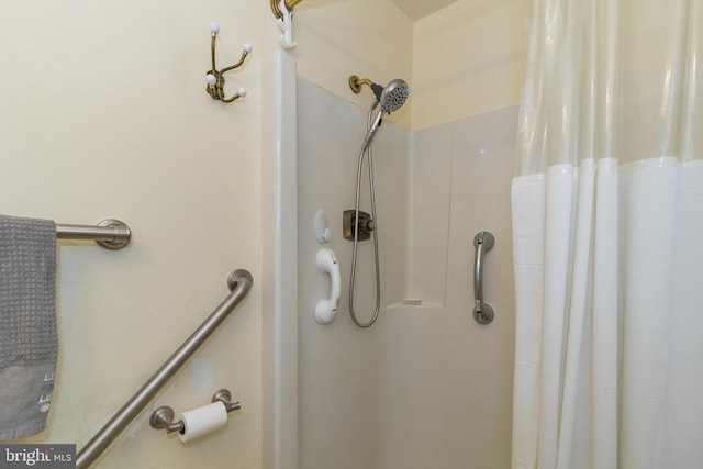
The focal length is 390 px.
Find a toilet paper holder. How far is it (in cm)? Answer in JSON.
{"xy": [169, 414], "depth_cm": 81.4}
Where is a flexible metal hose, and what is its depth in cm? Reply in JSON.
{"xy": [356, 233], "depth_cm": 119.9}
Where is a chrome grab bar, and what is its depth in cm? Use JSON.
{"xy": [478, 278], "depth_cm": 120.7}
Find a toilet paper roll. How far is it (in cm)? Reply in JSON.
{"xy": [202, 421], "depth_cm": 81.2}
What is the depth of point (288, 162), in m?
0.972
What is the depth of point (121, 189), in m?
0.776
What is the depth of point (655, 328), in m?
0.733
